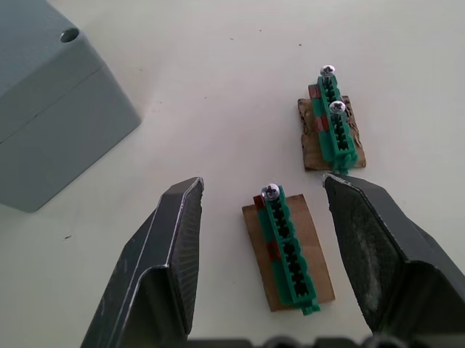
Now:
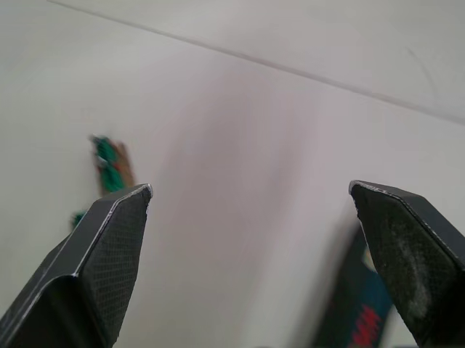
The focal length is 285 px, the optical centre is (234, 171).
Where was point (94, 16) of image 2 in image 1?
out of view
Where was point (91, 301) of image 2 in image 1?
on the gripper
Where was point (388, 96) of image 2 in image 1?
out of view
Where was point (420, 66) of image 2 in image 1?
out of view
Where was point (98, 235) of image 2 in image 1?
on the gripper
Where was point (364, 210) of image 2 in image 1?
on the gripper
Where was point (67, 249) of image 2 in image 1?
on the gripper
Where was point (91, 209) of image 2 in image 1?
on the gripper
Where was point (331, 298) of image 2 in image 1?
out of view
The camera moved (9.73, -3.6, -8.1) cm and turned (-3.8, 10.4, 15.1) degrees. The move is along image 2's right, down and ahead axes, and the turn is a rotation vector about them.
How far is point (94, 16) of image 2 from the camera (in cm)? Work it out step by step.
Match in image 1: out of view, so can't triangulate
Depth by eye: about 29.6 cm
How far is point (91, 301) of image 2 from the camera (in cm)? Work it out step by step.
Match in image 1: it moves with the camera, so can't triangulate
Depth by eye: about 5.9 cm
